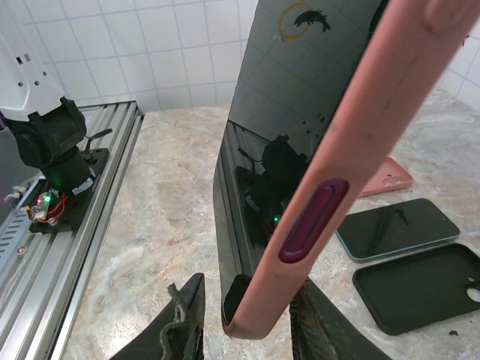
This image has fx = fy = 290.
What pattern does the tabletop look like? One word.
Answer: Marble
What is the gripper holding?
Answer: A pink-edged phone or phone case
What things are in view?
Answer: A pink-edged phone or case, a dark phone-like slab, a black case, another pink item, black gripper fingers, a metal rail and part of a robot are in view.
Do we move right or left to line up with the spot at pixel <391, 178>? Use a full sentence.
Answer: In this image, the spot at pixel <391, 178> sits on the gripper's right.
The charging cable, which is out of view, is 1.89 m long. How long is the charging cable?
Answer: The charging cable is 1.89 m long.
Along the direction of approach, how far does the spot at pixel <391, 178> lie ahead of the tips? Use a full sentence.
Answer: In the gripper's forward direction, the gap from the tips to the spot at pixel <391, 178> measures 33.7 cm.
